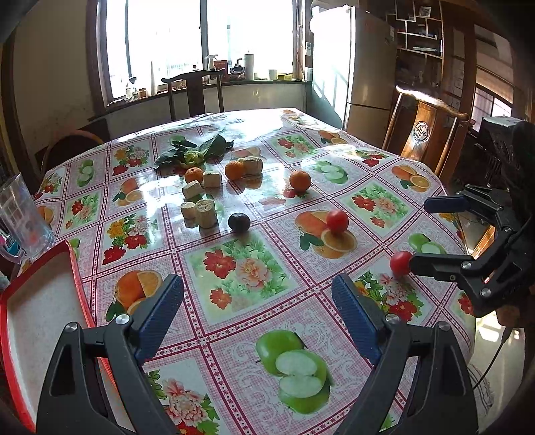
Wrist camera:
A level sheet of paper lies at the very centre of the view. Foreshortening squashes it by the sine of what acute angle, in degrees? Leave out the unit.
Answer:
42
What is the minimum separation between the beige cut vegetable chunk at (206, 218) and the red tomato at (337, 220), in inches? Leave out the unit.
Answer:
5.7
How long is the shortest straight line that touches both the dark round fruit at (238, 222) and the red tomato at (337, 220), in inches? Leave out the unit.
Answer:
3.9
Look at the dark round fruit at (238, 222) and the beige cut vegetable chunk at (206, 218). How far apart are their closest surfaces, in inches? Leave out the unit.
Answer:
0.7
